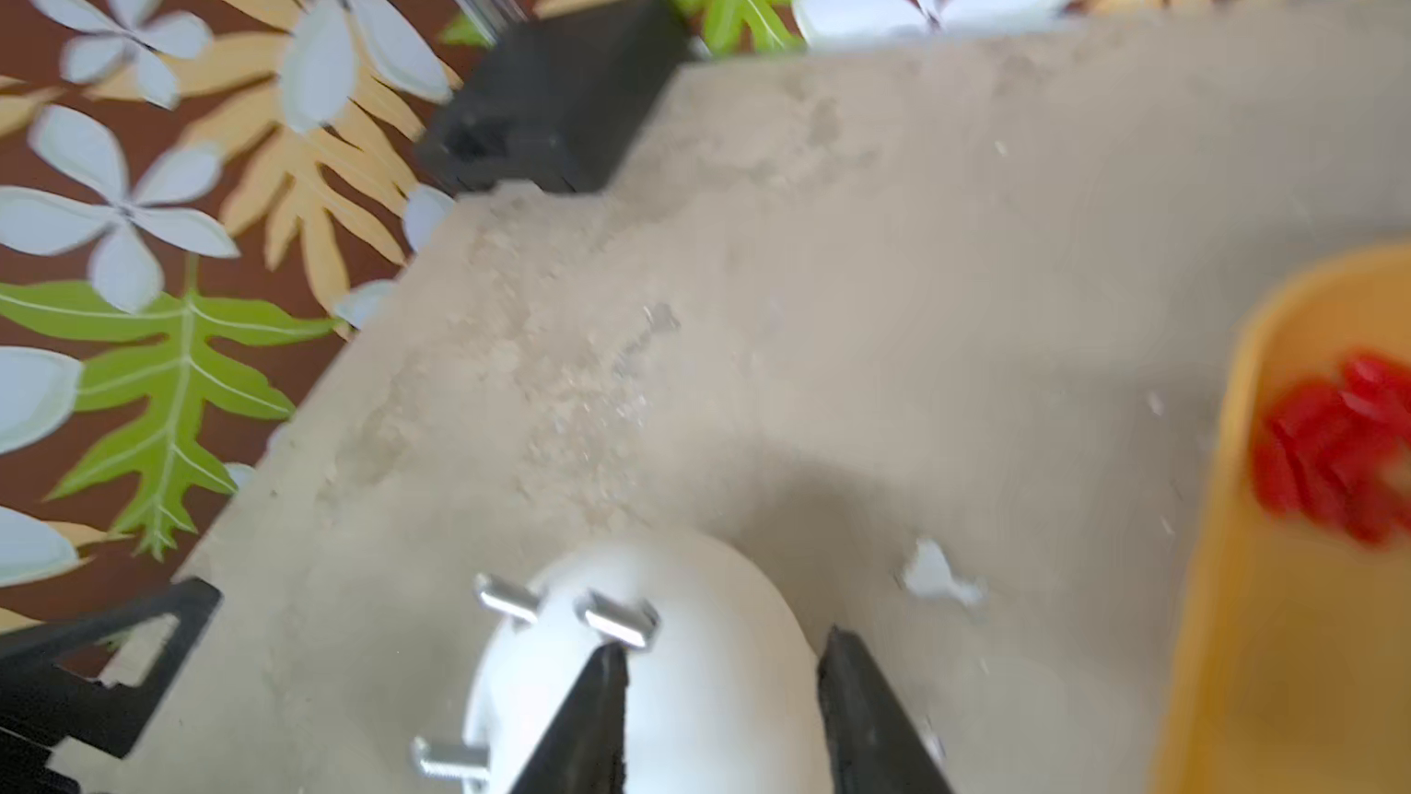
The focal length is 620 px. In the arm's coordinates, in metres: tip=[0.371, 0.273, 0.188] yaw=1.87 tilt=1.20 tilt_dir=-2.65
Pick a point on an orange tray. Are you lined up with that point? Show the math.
Orange tray: pixel (1385, 732)
Spot straight below the gripper: (943, 790)
Gap right in the picture ≈ 0.126 m
Gap up in the picture ≈ 0.009 m
Picture right, in the arm's axes = (cos(yaw), sin(yaw)) = (cos(1.87), sin(1.87)) = (-0.295, 0.956)
Picture up, in the arm's axes = (-sin(yaw), cos(yaw)) = (-0.956, -0.295)
Move = gap right × picture right + gap up × picture up = 0.126 × (-0.295, 0.956) + 0.009 × (-0.956, -0.295) = (-0.046, 0.118) m
Goal = tip + move = (0.371, 0.273) + (-0.046, 0.118) = (0.325, 0.391) m
Length of the move = √((-0.046)² + 0.118²) = 0.127 m
Lined up (within 0.02 m)? 0.127 ≥ 0.02, so no
